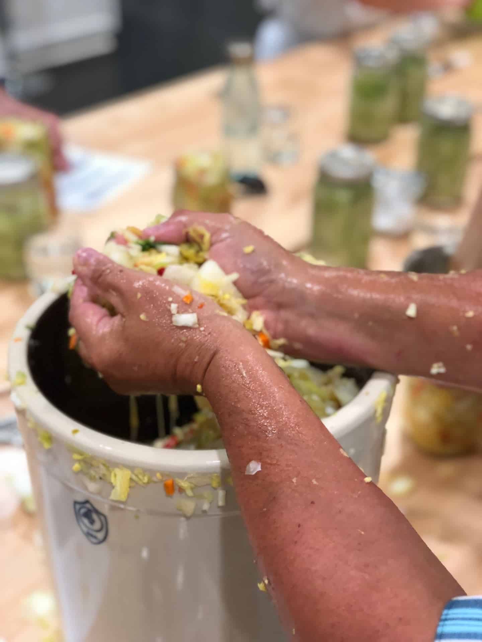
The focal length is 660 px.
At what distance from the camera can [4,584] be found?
0.60m

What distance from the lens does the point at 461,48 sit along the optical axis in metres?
2.04

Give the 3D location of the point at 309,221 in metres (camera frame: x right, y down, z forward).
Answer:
(0.12, -0.18, 1.17)

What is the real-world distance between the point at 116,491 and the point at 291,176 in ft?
3.44

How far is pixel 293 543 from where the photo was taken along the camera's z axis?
12.7 inches

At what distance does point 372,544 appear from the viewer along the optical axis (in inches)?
12.6

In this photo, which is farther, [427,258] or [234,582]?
[427,258]

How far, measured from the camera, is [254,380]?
354 millimetres

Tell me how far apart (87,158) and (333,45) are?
3.29ft

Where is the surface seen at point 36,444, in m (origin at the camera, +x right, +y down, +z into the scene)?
(-0.12, 0.07, 0.39)

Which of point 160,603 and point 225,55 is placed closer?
point 160,603

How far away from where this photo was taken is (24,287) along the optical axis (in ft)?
3.35

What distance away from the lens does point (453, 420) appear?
0.69m

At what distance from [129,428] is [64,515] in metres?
0.14

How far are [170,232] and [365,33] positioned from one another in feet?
6.28

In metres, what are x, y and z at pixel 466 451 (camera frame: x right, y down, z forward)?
(0.25, 0.15, 0.73)

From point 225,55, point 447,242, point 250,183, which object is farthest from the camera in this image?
point 225,55

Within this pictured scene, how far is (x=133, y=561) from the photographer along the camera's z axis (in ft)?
1.26

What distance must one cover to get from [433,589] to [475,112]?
1.30 m

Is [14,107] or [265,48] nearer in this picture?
[14,107]

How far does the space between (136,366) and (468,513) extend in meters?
0.44

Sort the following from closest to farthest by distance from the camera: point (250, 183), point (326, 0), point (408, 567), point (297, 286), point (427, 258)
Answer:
point (408, 567), point (297, 286), point (427, 258), point (250, 183), point (326, 0)

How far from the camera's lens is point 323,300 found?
0.46m
